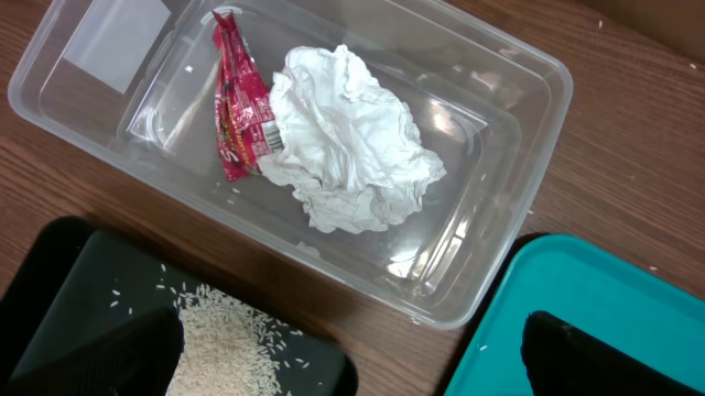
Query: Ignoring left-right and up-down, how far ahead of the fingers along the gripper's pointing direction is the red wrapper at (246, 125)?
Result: Something like 0.225 meters.
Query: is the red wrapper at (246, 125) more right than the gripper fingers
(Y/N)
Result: N.
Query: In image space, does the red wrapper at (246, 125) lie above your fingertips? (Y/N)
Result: Y.
